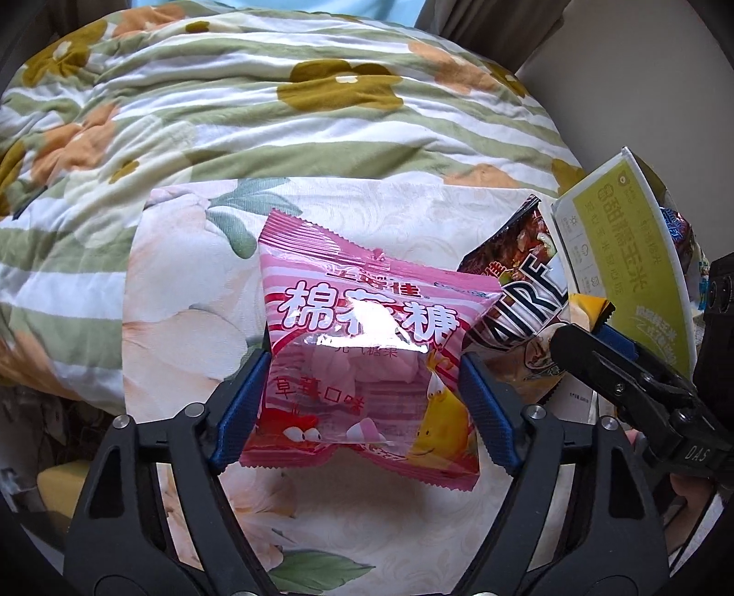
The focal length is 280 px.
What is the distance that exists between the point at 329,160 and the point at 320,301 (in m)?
0.358

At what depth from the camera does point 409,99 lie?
523mm

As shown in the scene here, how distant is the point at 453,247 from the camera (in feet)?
0.659

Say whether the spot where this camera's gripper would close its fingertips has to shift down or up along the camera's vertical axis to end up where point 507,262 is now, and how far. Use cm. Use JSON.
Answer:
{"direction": "up", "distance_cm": 4.6}

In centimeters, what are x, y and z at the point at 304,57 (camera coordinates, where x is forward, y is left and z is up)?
(47.5, 13.8, 50.7)

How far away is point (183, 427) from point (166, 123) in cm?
53.0

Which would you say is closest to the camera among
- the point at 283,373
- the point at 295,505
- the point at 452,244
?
the point at 283,373

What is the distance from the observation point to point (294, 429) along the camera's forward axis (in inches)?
3.58

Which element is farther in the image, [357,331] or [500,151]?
[500,151]

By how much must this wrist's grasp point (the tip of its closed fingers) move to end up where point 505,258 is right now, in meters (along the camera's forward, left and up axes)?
(0.007, -0.075, 0.048)

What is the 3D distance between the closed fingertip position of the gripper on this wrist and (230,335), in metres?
0.072

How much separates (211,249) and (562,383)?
247 mm

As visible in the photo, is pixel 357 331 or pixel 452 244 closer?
pixel 357 331

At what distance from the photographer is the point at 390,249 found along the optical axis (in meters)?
0.183

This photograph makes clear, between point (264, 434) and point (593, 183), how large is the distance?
318 mm

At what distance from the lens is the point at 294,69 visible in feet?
1.516

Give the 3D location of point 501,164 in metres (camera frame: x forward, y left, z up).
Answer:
(0.562, -0.316, 0.274)

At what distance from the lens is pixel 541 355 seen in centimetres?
11.4

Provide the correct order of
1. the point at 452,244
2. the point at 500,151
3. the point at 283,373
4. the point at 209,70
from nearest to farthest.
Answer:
the point at 283,373 → the point at 452,244 → the point at 209,70 → the point at 500,151

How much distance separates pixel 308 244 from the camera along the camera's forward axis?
0.115 m

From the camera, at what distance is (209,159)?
1.174 feet

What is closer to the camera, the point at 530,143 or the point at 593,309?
the point at 593,309

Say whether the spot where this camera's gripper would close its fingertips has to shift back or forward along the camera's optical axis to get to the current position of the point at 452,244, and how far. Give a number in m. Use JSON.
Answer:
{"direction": "forward", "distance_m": 0.070}

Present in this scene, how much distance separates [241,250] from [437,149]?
0.451 meters

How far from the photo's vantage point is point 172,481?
9.6 cm

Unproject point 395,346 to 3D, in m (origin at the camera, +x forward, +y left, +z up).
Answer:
(0.088, -0.010, -0.020)

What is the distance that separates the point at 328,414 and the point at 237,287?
90mm
